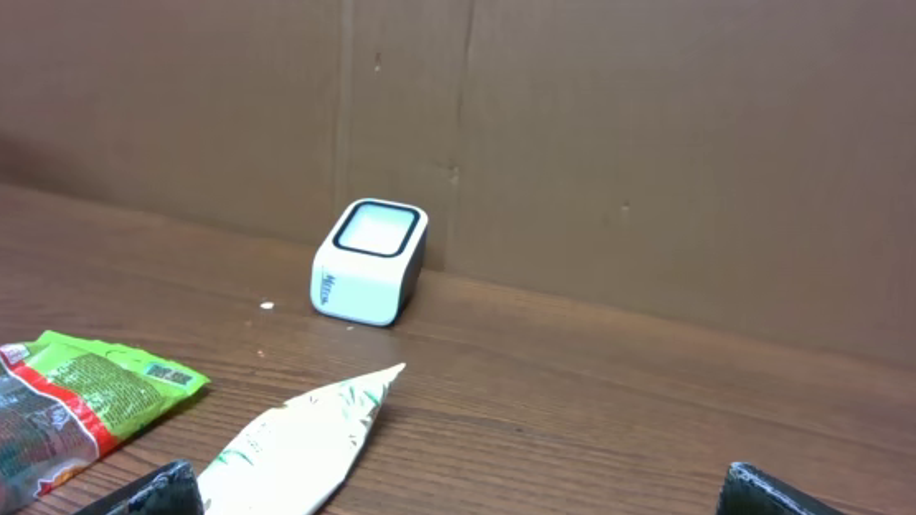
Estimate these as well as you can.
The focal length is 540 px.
Measuring x from the photo's centre, increasing to the left, is the white tube's horizontal error negative or positive?
Answer: positive
If the camera panned right, would the green packet at column 37, row 410's distance from the centre of the view grow?
Answer: yes
If the image were spun a whole turn in its own plane, would the white tube lie to the left or right of the green packet at column 37, row 410?
Answer: right
